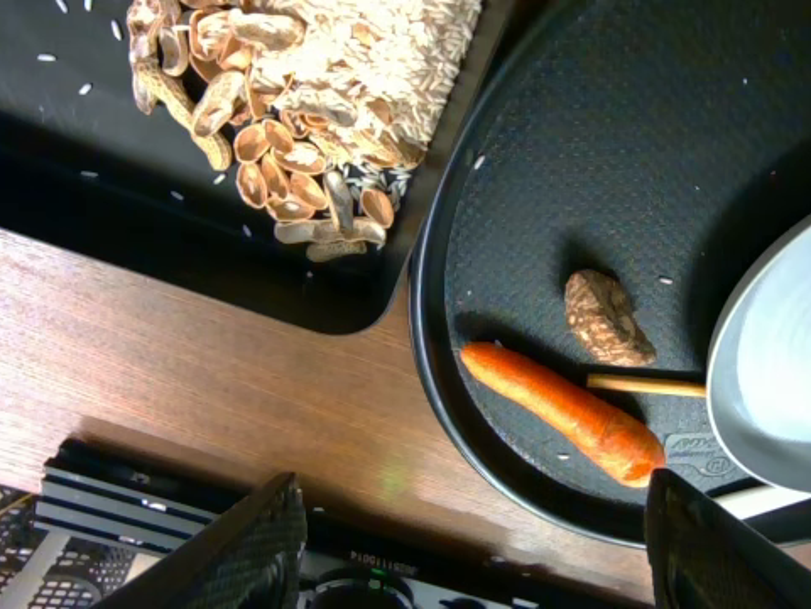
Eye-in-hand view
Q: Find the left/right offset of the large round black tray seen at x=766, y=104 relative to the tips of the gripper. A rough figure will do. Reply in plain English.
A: Laterally, the large round black tray seen at x=766, y=104 lies away from the gripper tips by 117 mm to the right.
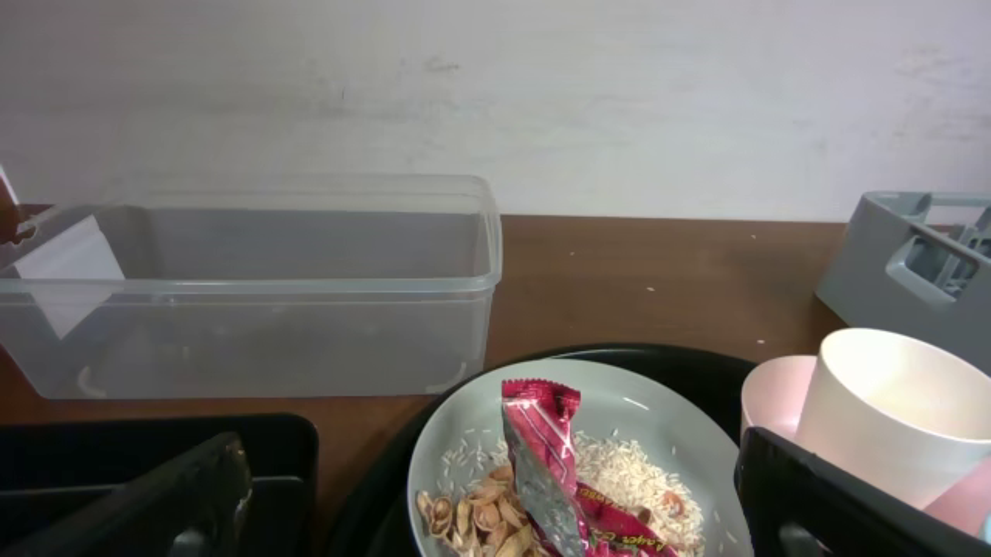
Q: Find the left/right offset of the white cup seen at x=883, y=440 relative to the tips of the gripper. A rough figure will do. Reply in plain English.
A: Laterally, the white cup seen at x=883, y=440 lies away from the gripper tips by 173 mm to the right.
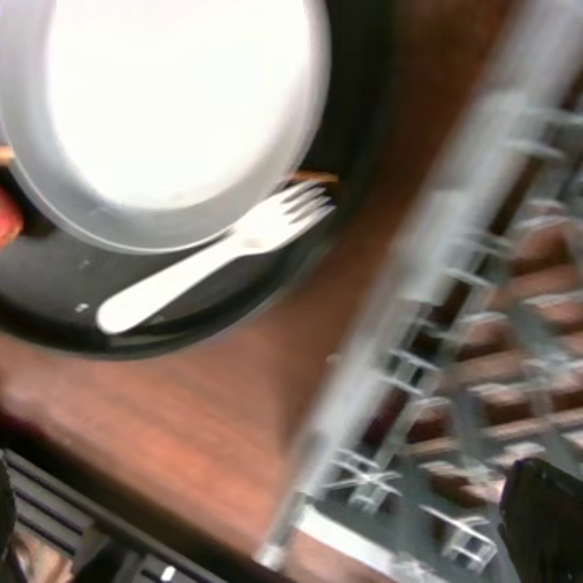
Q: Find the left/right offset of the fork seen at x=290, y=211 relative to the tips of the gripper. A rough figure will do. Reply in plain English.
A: Laterally, the fork seen at x=290, y=211 lies away from the gripper tips by 15 mm to the right.
